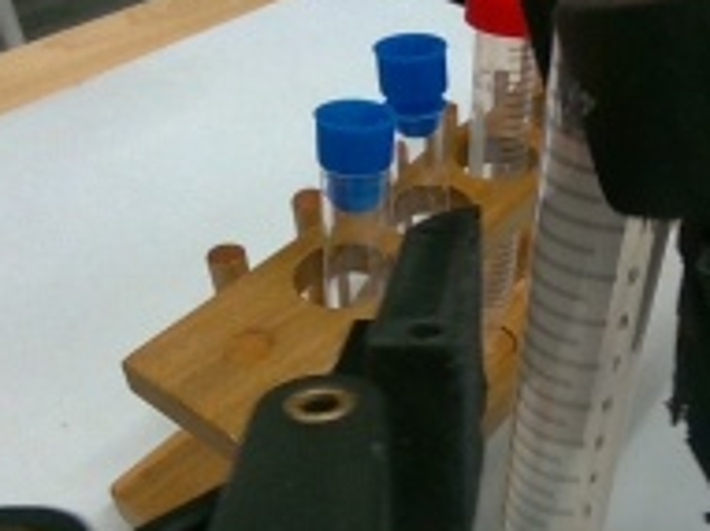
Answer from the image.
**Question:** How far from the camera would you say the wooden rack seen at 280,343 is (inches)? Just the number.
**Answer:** 6.7

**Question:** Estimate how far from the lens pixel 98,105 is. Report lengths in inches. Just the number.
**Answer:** 16.4

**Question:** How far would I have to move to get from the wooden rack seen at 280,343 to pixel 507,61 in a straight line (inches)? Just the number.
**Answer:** 3.4

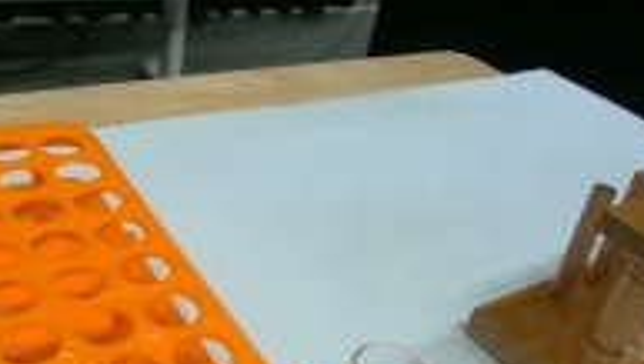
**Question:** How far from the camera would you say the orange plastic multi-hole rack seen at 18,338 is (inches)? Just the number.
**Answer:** 8.0

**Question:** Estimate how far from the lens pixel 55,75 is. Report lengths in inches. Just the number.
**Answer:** 74.9

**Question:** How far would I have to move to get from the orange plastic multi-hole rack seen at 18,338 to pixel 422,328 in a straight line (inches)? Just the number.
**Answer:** 7.0

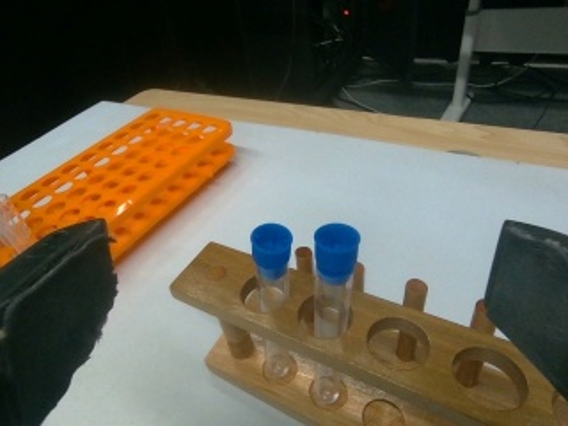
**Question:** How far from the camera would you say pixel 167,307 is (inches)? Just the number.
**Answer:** 11.1

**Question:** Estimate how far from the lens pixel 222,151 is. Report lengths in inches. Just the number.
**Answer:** 15.9

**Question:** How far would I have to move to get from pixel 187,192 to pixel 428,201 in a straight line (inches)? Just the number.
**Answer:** 8.5

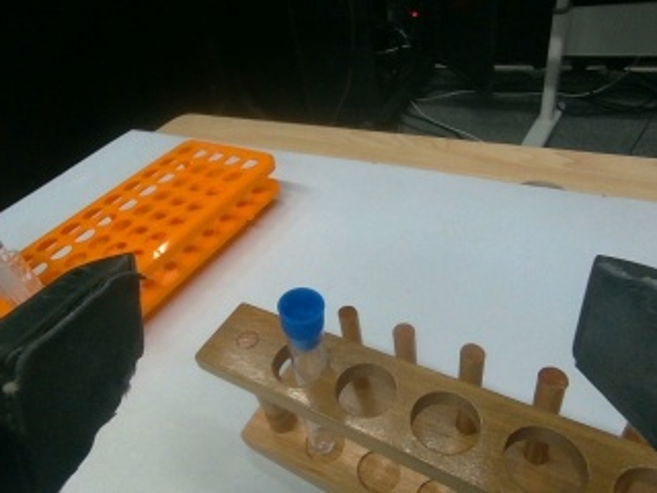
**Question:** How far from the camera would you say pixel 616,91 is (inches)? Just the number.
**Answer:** 68.0

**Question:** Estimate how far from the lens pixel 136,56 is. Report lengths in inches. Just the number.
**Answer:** 53.8

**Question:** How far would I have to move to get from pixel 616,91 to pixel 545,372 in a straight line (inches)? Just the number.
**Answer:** 77.4

